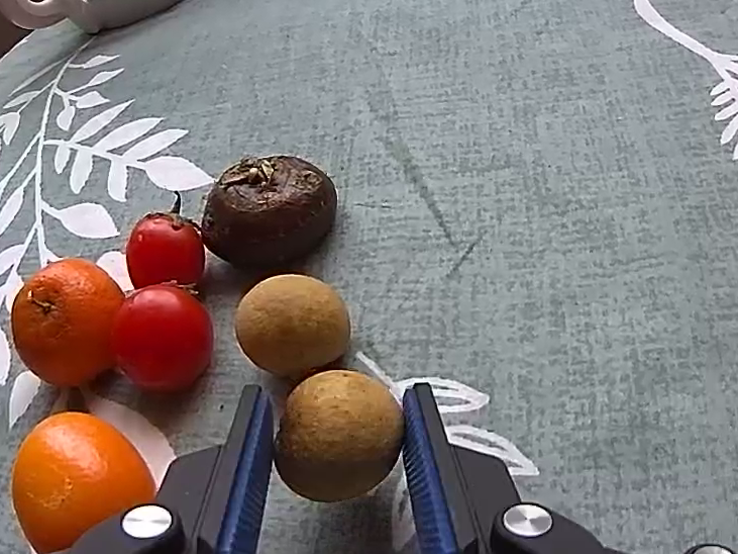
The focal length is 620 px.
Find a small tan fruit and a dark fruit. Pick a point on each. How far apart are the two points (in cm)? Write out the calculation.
Small tan fruit: at (339, 437), depth ≈ 11.3 cm
Dark fruit: at (272, 209), depth ≈ 18.4 cm
Offset across the image ≈ 5.0 cm
Depth offset = 18.4 - 11.3 = 7.1 cm
Straight-line distance = sqrt(offset across the image^2 + depth offset^2) = sqrt(5.0^2 + 7.1^2) = 8.7 cm
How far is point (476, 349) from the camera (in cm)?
15.1
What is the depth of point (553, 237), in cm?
16.6
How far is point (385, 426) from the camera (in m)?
0.116
